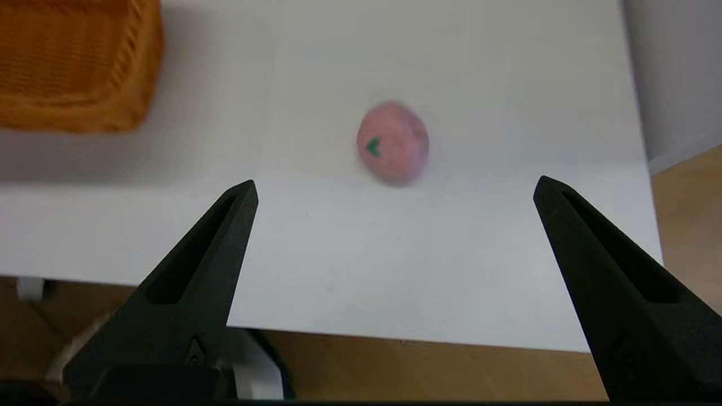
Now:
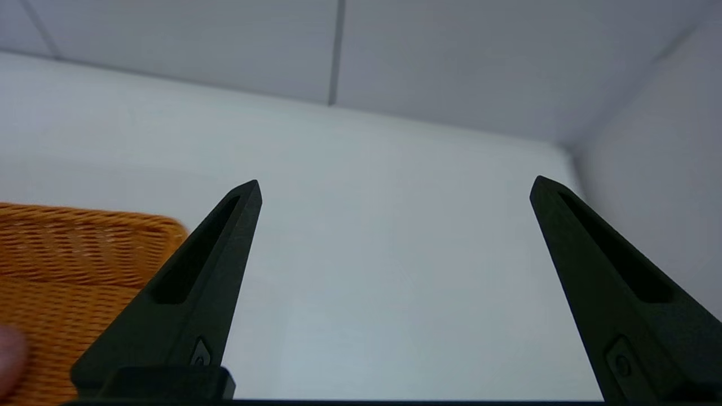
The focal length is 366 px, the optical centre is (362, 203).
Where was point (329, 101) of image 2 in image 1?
out of view
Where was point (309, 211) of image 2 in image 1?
out of view
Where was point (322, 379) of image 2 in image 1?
[320, 104]
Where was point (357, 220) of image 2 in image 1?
out of view
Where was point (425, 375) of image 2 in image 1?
[414, 103]
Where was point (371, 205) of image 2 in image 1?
out of view
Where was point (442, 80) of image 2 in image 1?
out of view
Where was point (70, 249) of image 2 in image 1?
out of view
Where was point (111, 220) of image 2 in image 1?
out of view
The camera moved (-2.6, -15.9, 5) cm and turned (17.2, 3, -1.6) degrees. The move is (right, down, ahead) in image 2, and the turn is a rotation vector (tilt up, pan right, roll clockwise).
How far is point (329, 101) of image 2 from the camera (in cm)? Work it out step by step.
Same point in image 1: out of view, so can't triangulate
Depth ~ 56.8 cm
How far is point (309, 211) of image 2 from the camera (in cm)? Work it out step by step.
Same point in image 1: out of view, so can't triangulate
Depth ~ 46.7 cm
